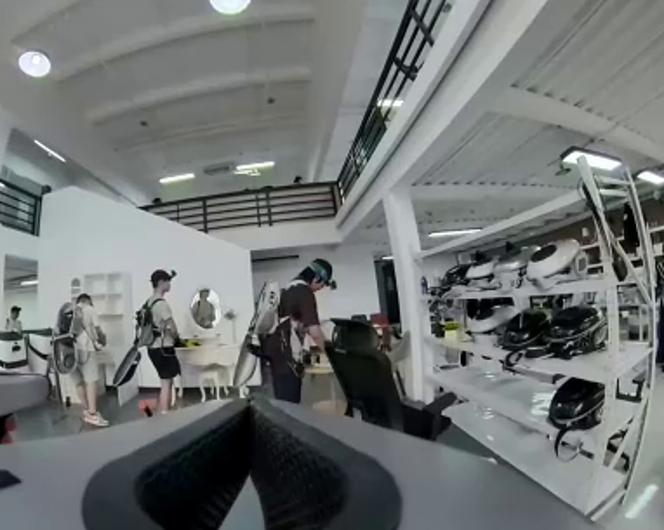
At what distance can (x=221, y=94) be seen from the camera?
195.49 inches

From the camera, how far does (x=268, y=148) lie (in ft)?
23.778

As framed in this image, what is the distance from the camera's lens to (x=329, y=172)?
7.738 metres

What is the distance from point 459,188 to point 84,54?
6.797 m

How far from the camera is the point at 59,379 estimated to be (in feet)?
6.885

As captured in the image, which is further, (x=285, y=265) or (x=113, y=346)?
(x=285, y=265)

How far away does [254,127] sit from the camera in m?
6.273

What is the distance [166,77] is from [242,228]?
366.5 centimetres

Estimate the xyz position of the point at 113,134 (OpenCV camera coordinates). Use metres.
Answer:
(-5.272, -3.473, 4.724)

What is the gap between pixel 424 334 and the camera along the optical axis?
2.854 meters

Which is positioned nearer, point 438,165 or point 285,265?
point 438,165

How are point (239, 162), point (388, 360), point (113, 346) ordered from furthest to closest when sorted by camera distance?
point (239, 162), point (113, 346), point (388, 360)

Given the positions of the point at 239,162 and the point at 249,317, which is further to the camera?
the point at 239,162

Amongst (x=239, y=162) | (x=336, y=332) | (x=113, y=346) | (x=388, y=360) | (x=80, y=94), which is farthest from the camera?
(x=239, y=162)

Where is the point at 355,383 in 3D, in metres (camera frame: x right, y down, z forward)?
(0.141, 0.605, 1.326)

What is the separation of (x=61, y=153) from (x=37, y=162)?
113.2 cm

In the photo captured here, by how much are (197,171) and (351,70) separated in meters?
5.302

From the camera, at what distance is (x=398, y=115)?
89.75 inches

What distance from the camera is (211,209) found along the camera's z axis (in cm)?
496.9

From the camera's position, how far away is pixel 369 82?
471.4 cm

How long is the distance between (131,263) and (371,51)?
530.9 cm

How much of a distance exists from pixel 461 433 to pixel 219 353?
9.027ft

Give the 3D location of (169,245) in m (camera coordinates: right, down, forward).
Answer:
(-2.282, -0.289, 3.239)
